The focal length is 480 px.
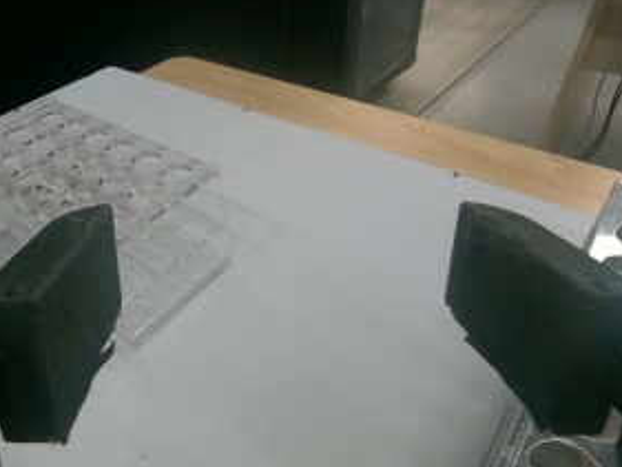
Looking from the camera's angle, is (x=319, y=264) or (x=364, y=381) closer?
(x=364, y=381)

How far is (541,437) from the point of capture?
14.5 cm

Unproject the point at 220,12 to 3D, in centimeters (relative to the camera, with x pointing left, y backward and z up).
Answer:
(26.5, -138.1, 64.4)

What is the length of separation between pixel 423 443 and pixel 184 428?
0.108m

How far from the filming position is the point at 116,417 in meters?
0.219

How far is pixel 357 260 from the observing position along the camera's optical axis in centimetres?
30.4

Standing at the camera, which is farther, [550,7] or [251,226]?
[550,7]

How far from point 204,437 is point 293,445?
1.59 inches

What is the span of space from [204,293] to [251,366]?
0.058 meters

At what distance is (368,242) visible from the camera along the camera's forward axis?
31.6 cm

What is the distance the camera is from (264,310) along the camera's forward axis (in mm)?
272

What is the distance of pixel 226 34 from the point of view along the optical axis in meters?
1.420

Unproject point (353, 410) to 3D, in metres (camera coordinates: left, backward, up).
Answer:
(-0.019, -0.228, -0.083)

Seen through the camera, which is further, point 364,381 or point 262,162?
point 262,162

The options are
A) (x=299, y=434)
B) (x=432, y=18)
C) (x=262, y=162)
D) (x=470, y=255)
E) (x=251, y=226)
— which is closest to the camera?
(x=470, y=255)

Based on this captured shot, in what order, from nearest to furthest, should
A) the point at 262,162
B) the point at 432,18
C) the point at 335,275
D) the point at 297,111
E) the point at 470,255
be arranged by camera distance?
the point at 470,255, the point at 335,275, the point at 262,162, the point at 297,111, the point at 432,18

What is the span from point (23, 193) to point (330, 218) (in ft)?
0.628

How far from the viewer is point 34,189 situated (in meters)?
0.241

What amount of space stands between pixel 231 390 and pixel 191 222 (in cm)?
13.0

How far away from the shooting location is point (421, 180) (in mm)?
367

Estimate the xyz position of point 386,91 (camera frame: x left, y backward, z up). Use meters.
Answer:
(-0.300, -2.027, 0.579)

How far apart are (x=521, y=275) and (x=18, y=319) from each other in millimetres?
82

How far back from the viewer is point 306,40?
4.708ft
